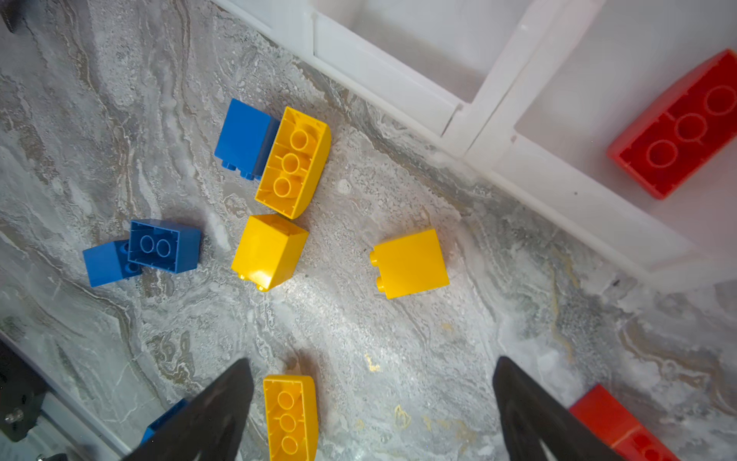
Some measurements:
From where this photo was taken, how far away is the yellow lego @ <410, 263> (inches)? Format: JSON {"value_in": 6.1}
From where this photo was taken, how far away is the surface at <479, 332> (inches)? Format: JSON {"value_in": 7.1}
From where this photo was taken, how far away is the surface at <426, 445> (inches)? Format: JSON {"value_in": 7.6}
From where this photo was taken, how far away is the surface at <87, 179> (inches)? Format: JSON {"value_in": 9.6}
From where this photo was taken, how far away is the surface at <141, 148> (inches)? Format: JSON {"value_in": 9.0}
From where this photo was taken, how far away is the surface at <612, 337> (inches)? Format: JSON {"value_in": 6.4}
